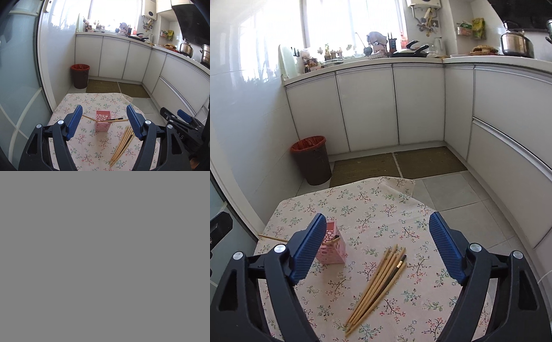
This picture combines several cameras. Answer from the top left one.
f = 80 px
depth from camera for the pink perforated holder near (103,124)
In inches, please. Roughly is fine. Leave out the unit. 13
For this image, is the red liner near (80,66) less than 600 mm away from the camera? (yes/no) No
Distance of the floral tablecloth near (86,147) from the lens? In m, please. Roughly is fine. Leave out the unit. 0.29
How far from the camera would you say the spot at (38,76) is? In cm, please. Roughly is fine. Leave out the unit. 29
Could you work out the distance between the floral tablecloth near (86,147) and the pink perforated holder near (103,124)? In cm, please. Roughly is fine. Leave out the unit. 15
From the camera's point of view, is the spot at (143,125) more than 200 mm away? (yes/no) No
